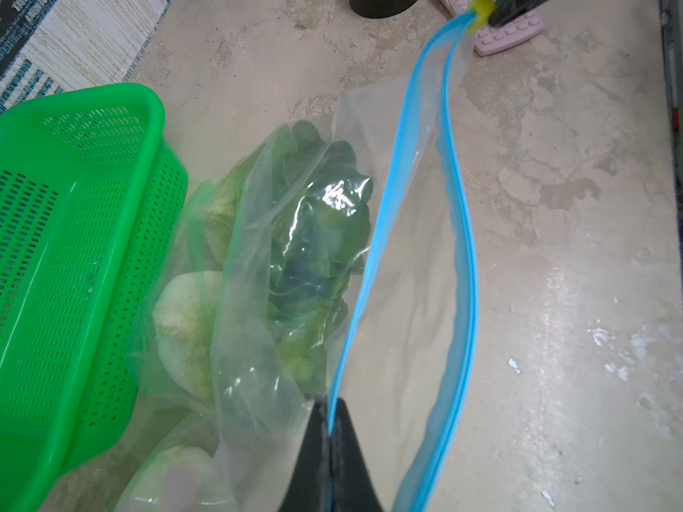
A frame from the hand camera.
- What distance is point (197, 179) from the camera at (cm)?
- Roughly 36 cm from the viewpoint.
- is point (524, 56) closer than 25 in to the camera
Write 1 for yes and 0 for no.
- 1
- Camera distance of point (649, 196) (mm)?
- Roughly 253 mm from the viewpoint.
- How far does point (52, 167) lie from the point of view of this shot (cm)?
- Its depth is about 36 cm.
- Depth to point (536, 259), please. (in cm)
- About 26 cm from the camera.
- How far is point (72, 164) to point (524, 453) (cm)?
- Close to 58 cm.
